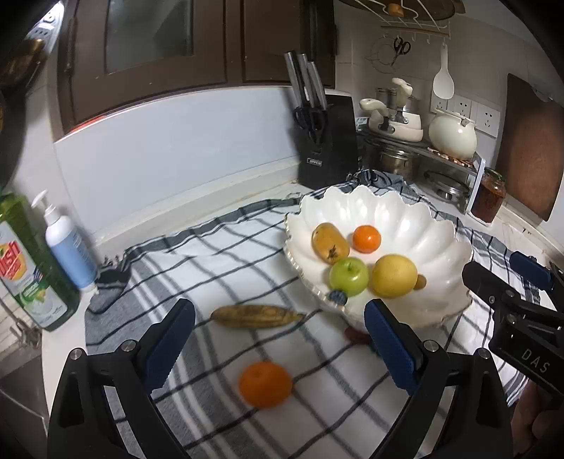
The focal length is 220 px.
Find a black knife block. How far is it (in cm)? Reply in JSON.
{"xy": [326, 141], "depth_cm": 43.7}
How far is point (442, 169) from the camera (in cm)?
56.0
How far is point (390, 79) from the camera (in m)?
0.490
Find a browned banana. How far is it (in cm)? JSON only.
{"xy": [257, 316], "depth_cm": 22.3}
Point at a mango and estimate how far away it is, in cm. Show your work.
Position in the image: (329, 243)
Opposite edges: (315, 254), (341, 234)
Size in the image = sqrt((341 - 315)**2 + (254 - 234)**2) = 33 px
Physical size ~ 4.7 cm
Distance from the camera = focal length * physical size / size in the image = 220 * 4.7 / 33 = 31.3 cm
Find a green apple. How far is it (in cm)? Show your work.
Position in the image: (349, 276)
Opposite edges: (344, 292), (353, 257)
Size in the image = sqrt((353 - 344)**2 + (292 - 257)**2) = 36 px
Physical size ~ 4.2 cm
Distance from the camera = focal length * physical size / size in the image = 220 * 4.2 / 36 = 25.7 cm
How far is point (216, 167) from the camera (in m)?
0.418
